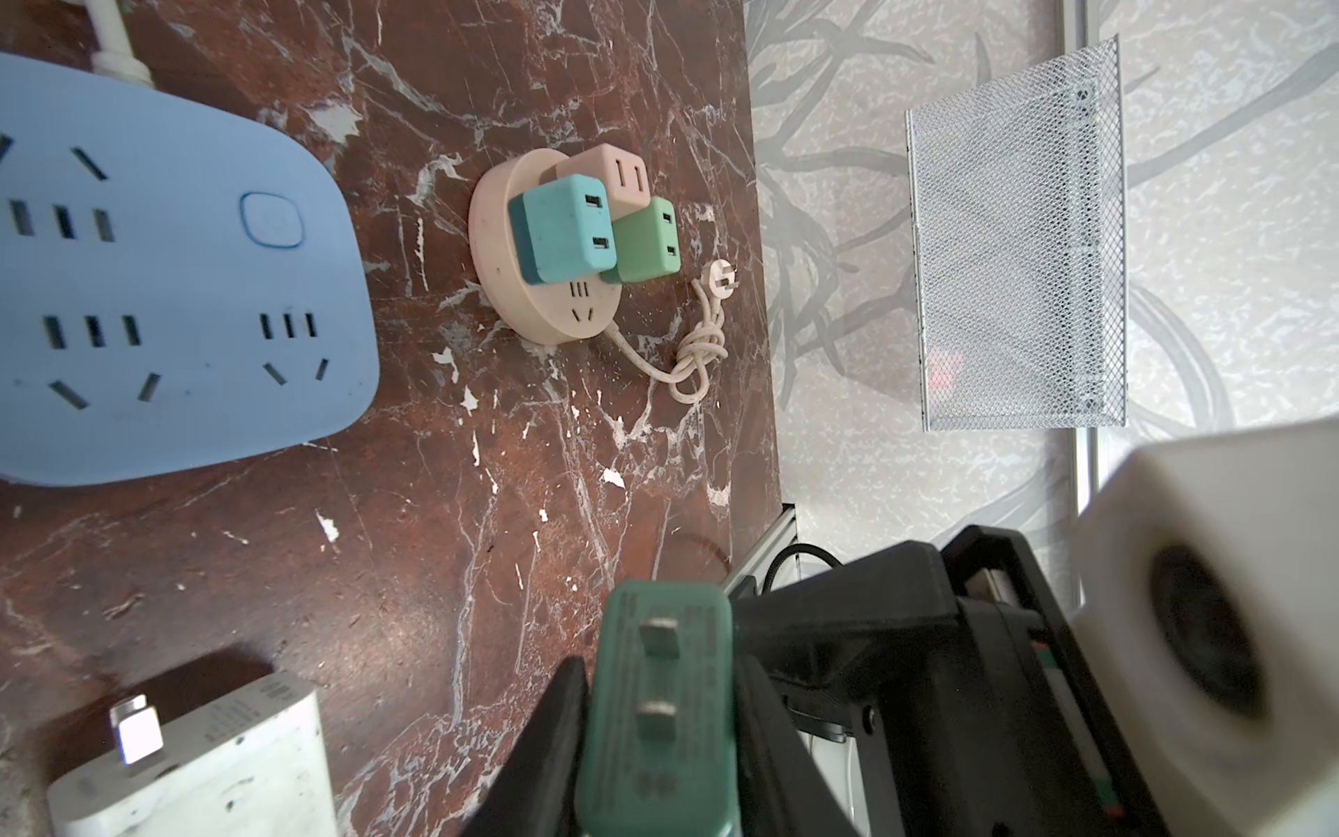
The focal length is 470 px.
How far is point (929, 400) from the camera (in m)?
0.558
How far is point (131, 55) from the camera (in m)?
0.134
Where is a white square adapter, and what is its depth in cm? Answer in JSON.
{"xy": [239, 774], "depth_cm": 13.9}
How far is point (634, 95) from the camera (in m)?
0.400
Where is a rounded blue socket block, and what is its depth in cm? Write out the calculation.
Pixel: (560, 213)
Edges: (514, 239), (610, 220)
Size in pixels = sqrt((610 - 514)**2 + (239 - 220)**2) = 98 px
Physical size ~ 5.0 cm
Depth = focal length * physical size / size in pixels = 470 * 5.0 / 98 = 24.0 cm
